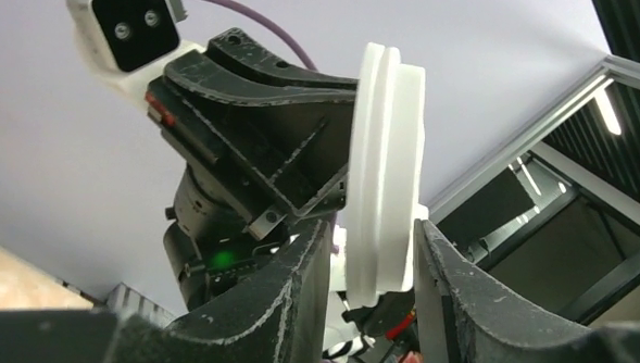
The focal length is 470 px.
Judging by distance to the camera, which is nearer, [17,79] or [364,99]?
[364,99]

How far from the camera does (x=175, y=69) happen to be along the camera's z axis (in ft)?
0.783

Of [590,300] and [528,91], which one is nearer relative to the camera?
[528,91]

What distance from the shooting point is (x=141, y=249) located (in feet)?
2.697

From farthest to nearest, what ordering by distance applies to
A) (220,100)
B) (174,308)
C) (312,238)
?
(174,308) > (220,100) > (312,238)

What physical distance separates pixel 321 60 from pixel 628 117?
338.6cm

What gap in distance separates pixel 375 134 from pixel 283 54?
0.574 metres

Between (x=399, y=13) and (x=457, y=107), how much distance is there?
0.201m

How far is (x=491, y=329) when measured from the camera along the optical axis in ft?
0.211

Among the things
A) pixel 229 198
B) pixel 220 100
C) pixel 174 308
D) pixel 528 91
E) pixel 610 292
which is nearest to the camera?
pixel 220 100

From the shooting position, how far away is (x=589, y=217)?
4.566 meters

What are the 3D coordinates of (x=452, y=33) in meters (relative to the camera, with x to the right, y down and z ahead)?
(0.215, -0.240, 0.734)

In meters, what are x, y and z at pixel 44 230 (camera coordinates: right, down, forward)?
(-0.422, 0.076, 0.769)

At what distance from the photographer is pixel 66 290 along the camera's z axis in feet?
2.393

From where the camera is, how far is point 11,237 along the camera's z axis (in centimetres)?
75.6

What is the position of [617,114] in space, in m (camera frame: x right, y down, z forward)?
(2.248, -0.505, 3.299)

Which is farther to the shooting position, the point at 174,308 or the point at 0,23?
the point at 174,308

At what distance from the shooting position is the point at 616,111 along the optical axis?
129.43 inches

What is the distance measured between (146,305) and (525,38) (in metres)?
0.800

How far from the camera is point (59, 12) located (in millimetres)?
640

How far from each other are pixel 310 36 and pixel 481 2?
0.283 meters

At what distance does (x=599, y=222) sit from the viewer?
448.8 cm
